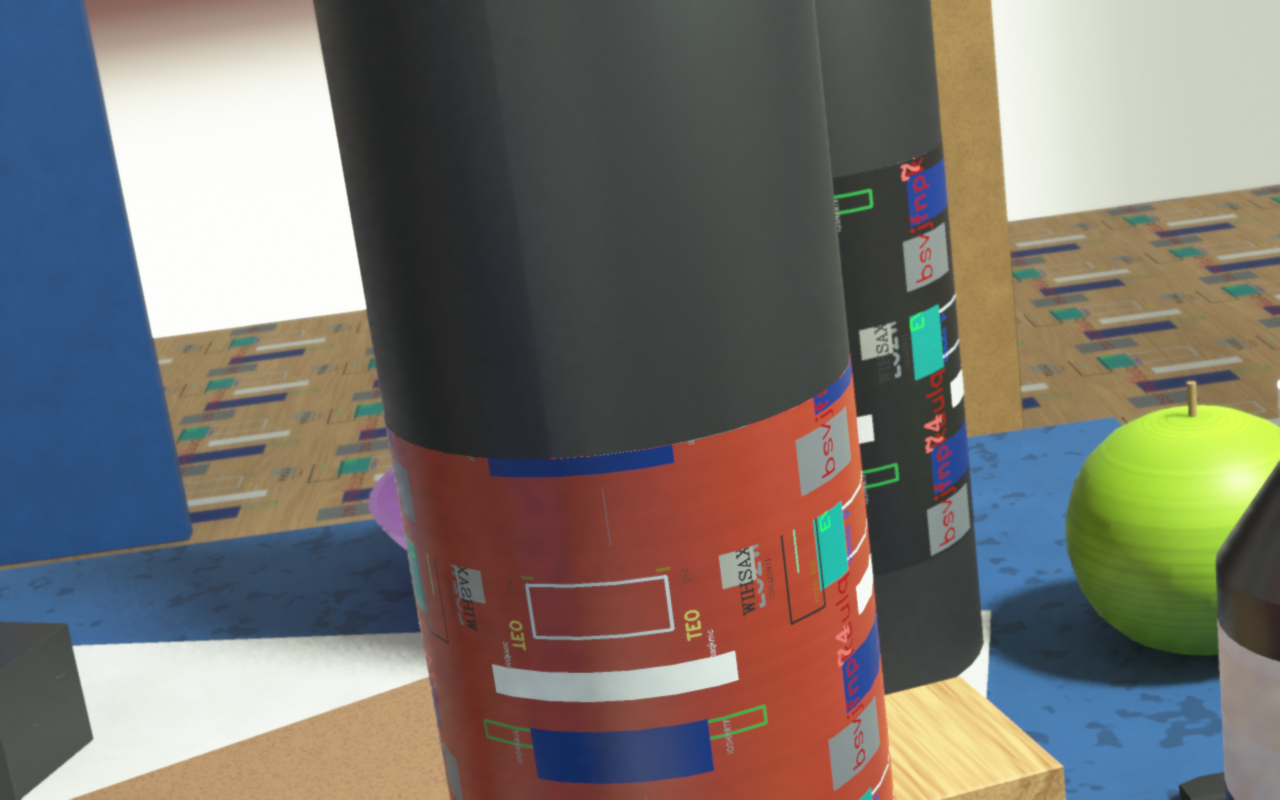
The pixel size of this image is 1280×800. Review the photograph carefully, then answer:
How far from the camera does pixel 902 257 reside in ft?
1.795

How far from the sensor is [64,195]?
132.05 inches

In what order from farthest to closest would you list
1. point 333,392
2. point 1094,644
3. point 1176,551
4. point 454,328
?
point 333,392, point 1094,644, point 1176,551, point 454,328

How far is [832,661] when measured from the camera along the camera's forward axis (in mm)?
364

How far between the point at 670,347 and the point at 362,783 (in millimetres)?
233

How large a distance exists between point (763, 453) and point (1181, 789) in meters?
0.221

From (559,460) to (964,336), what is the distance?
266.6 cm

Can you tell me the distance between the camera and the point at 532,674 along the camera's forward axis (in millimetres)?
353

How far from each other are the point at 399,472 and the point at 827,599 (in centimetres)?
8.1

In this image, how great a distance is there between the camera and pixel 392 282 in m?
0.344

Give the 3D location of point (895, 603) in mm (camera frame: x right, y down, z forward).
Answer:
(73, 58, 571)

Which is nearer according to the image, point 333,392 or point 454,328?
point 454,328

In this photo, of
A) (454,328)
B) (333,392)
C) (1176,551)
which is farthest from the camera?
(333,392)

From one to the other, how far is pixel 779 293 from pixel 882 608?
24.6cm

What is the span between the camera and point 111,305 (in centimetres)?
341.2

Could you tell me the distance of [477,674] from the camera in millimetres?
361

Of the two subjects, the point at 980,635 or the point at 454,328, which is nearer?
the point at 454,328

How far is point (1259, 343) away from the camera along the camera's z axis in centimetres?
384.6

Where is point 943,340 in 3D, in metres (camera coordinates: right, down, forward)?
(0.086, -0.017, 0.566)

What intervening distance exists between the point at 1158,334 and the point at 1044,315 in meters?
0.298

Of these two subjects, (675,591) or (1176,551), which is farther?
(1176,551)

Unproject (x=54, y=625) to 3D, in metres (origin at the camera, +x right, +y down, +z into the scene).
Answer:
(-0.179, 0.069, 0.611)

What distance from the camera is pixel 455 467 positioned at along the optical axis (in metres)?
0.347
